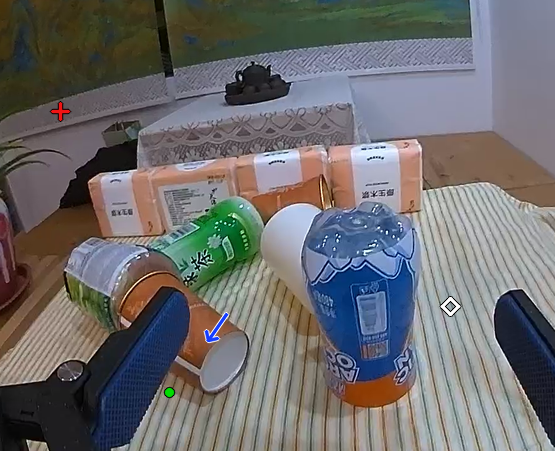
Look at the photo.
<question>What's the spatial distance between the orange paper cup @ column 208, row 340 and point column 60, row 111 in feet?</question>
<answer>7.3 feet</answer>
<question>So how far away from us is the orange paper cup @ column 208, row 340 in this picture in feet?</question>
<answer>0.8 feet</answer>
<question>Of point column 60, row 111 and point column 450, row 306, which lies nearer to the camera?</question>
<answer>point column 450, row 306</answer>
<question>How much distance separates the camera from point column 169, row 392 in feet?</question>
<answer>0.9 feet</answer>
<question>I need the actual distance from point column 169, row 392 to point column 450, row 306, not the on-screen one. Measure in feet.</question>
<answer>0.8 feet</answer>
